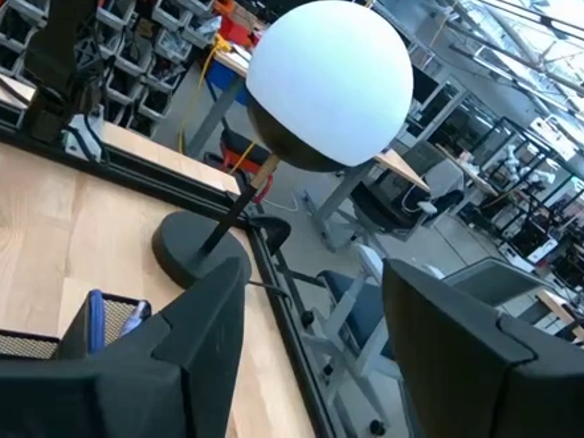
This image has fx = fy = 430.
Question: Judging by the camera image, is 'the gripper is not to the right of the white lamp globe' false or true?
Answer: true

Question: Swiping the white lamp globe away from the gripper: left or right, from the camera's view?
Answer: right

